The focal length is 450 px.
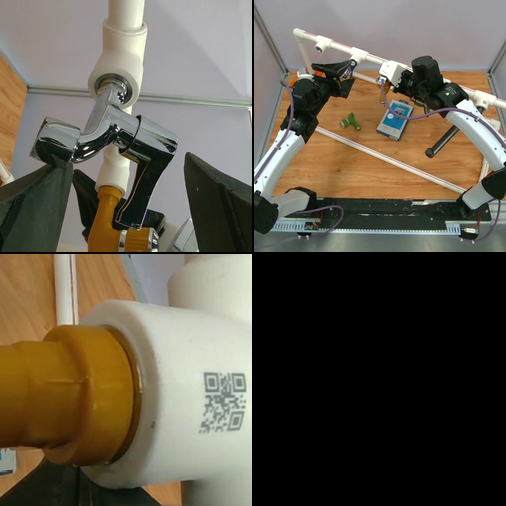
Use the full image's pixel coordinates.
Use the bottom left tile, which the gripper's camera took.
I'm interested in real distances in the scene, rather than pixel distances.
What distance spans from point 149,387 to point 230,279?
0.111ft

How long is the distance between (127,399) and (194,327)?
0.02 m

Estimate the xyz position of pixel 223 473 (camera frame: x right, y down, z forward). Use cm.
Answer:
(2.0, 2.0, 9.7)

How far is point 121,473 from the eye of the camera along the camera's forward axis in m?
0.09

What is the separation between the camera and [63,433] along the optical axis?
86mm

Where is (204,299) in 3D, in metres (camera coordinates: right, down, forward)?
(0.017, -0.018, 0.103)

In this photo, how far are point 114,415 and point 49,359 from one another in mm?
16

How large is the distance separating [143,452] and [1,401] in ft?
0.09

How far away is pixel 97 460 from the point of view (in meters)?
0.09

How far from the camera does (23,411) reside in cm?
8.2

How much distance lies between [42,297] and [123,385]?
1.499 feet

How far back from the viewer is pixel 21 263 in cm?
50.7

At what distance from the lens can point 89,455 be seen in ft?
0.29

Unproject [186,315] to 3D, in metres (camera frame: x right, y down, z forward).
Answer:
(0.012, -0.013, 0.094)

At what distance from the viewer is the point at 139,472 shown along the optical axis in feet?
0.29

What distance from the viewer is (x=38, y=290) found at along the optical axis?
51.8 centimetres

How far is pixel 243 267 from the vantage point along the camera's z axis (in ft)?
0.33
